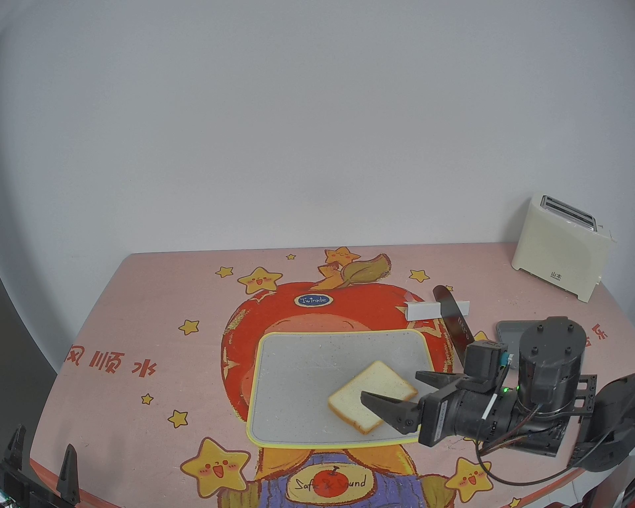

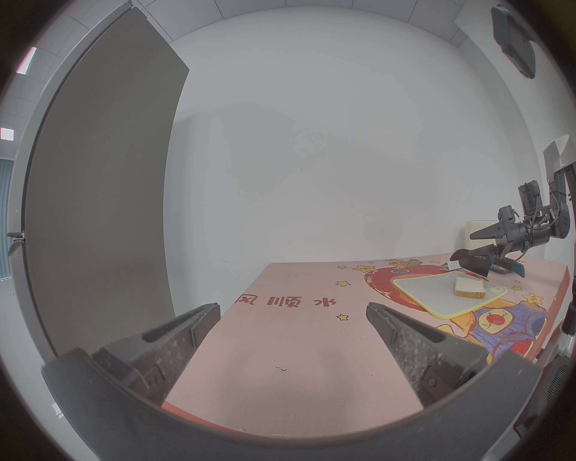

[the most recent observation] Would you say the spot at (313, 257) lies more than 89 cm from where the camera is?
nope
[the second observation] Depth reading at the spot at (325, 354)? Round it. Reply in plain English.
Looks like 15 cm.
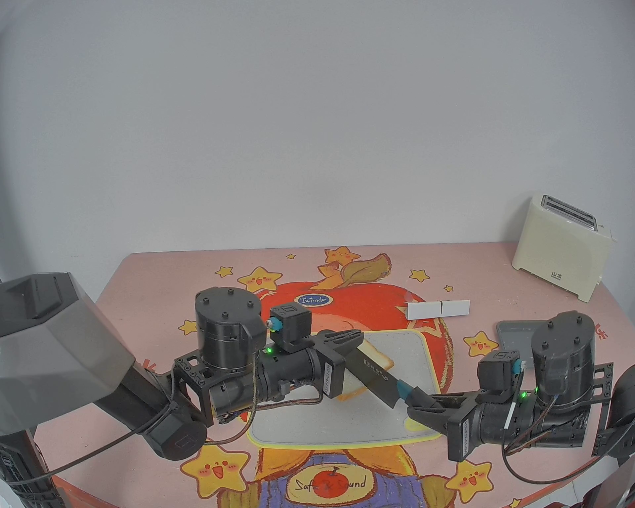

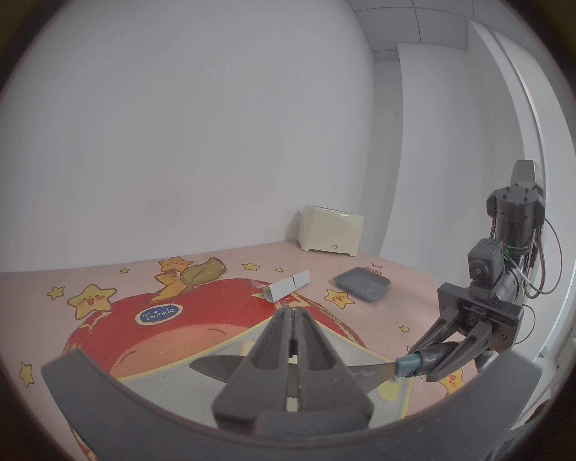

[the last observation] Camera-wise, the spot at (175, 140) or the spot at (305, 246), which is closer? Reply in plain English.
The spot at (175, 140) is the nearer one.
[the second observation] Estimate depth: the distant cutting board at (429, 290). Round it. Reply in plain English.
Close to 27 cm.
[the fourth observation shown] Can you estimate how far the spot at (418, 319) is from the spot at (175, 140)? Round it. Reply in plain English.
approx 56 cm
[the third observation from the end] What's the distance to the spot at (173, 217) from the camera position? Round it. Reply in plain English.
61 cm.
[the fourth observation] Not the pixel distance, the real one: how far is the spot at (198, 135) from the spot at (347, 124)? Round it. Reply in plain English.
About 77 cm.
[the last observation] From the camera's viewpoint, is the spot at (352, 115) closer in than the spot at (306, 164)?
nope
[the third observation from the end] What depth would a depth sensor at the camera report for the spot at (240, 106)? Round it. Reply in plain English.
Maybe 59 cm.
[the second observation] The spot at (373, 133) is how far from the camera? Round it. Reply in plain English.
Depth: 57 cm.
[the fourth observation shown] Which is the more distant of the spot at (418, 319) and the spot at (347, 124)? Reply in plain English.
The spot at (347, 124), I'd say.
